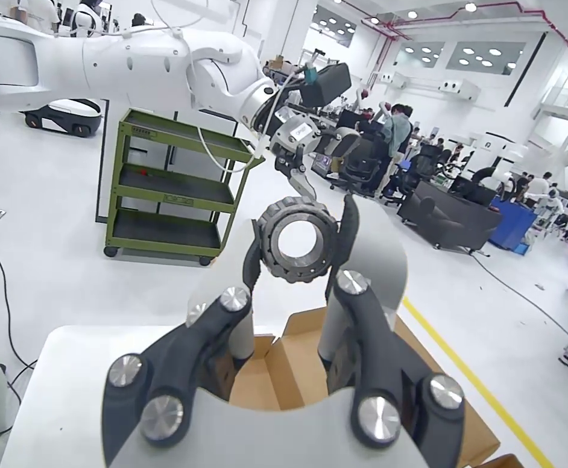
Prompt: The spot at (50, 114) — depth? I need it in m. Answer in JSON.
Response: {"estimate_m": 2.65}

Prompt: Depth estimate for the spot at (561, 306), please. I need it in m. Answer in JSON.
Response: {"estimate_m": 3.02}

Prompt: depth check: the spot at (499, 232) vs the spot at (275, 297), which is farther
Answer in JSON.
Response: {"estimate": "spot at (499, 232)"}

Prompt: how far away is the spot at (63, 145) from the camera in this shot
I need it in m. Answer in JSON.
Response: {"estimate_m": 2.58}

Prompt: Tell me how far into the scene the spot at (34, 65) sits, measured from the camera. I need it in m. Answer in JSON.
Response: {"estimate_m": 0.35}

